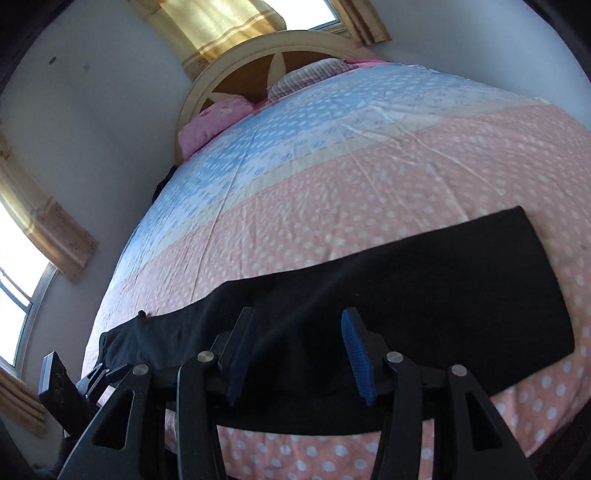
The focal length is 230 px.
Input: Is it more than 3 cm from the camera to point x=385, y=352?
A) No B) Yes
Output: B
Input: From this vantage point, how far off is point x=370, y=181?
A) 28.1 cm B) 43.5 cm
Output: A
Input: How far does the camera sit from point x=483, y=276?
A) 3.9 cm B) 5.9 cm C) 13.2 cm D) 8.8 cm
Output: C
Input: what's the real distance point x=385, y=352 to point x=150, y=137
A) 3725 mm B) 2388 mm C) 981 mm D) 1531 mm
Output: B
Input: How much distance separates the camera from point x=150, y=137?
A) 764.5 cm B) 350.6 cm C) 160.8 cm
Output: C
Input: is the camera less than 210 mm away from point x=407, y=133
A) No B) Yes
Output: A
